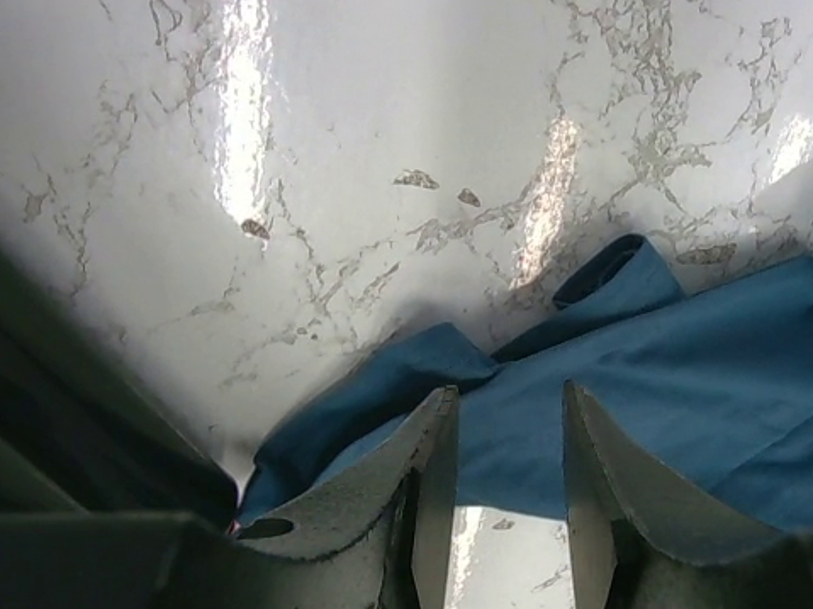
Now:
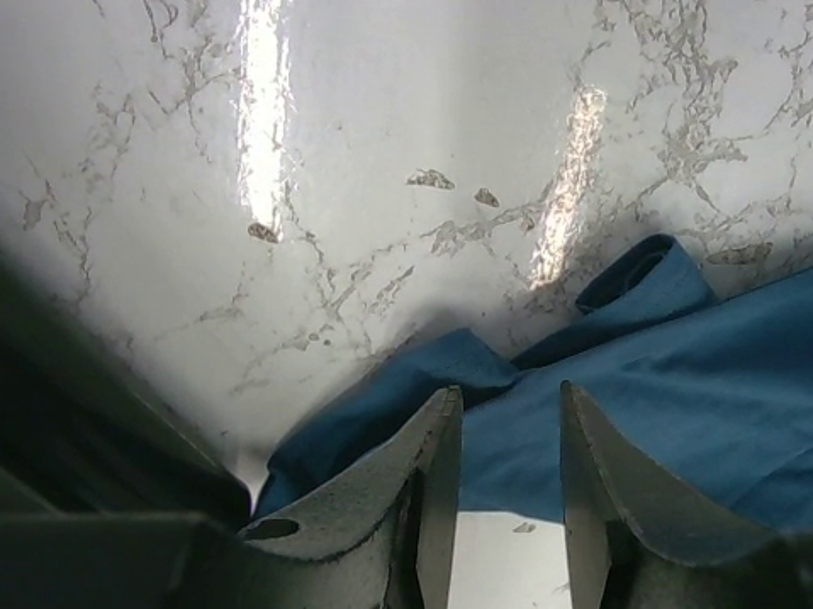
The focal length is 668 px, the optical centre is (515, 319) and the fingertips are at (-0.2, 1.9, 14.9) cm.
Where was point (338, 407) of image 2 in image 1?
[325, 401]
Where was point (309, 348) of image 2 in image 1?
[297, 342]
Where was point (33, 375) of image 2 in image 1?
[31, 360]
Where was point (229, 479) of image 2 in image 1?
[217, 471]
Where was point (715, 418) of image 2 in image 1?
[686, 410]
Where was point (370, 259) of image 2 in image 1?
[358, 255]
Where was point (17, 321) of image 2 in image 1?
[18, 307]
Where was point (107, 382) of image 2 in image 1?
[100, 374]
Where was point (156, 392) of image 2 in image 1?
[148, 385]
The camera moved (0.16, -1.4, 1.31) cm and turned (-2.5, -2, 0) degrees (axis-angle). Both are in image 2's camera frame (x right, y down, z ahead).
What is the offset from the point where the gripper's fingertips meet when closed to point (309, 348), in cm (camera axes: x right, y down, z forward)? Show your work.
Match in image 1: (297, 342)
Lens distortion: small
With the camera's turn undone = (297, 342) rotated by (2.5, 2, 0) degrees = (323, 313)
Disparity in y = 313 - 348 = -35 px
Pixels from centre = 313 - 319 = -6 px
Depth = (focal length * move down - pixels from centre * move ahead) / disparity = (668 * (-1.4) - (-6) * 1.31) / (-35) = (-935.2 - (-7.86)) / (-35) = -927.34 / (-35) = 26.5 cm
Right of the camera = (x - centre x) * depth / focal length = (309 - 515) * 26.5 / 668 = -8.2 cm
Down from the camera = (y - centre y) * depth / focal length = (348 - 319) * 26.5 / 668 = 1.2 cm
Offset = (right, down, depth) - fingertips = (-8.2, 1.2, 26.5) - (-0.2, 1.9, 14.9) = (-8.0, -0.7, 11.6) cm
Between the fingers? no
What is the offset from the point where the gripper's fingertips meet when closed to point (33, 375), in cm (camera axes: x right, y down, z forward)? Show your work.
Match in image 1: (31, 360)
Lens distortion: small
With the camera's turn undone = (31, 360) rotated by (2.5, 2, 0) degrees = (66, 330)
Disparity in y = 330 - 375 = -45 px
Pixels from centre = 330 - 319 = 11 px
Depth = (focal length * move down - pixels from centre * move ahead) / disparity = (668 * (-1.4) - 11 * 1.31) / (-45) = (-935.2 - 14.41) / (-45) = -949.61 / (-45) = 21.1 cm
Right of the camera ~ -15.5 cm
Down from the camera ~ 1.8 cm
Offset = (right, down, depth) - fingertips = (-15.5, 1.8, 21.1) - (-0.2, 1.9, 14.9) = (-15.3, -0.1, 6.2) cm
Between the fingers? no
